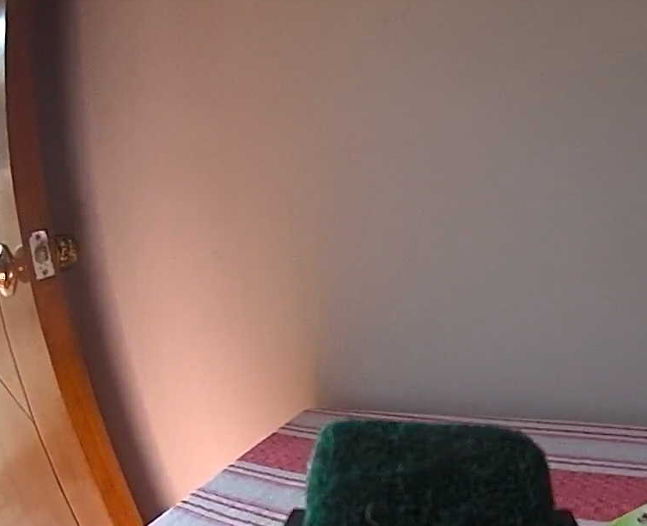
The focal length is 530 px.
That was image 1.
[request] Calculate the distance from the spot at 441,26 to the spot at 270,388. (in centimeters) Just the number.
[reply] 38.3
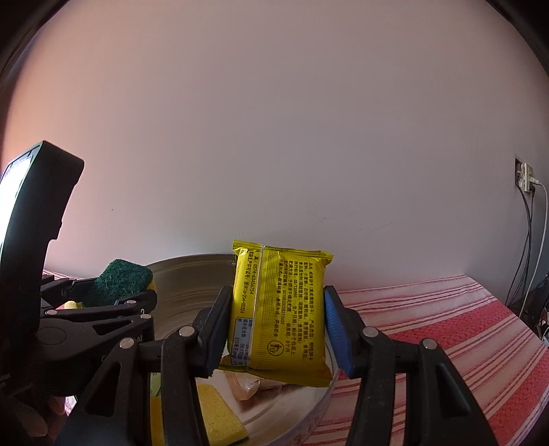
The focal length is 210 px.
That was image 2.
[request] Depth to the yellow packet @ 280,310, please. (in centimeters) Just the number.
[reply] 9.6
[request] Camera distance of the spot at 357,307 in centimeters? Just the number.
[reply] 26.7
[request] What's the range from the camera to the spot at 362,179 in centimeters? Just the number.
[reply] 26.7
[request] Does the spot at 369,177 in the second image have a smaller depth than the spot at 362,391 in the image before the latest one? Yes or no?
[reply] yes
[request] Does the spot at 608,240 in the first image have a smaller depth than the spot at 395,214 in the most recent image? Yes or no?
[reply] no
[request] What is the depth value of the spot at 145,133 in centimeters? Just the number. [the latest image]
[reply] 24.0
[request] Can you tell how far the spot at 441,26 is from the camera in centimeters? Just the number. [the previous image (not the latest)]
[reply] 38.0
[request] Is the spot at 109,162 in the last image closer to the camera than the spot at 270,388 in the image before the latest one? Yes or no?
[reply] yes
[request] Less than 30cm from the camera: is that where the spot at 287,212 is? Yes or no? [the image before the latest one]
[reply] no
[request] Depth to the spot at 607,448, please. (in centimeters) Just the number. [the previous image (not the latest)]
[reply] 29.6
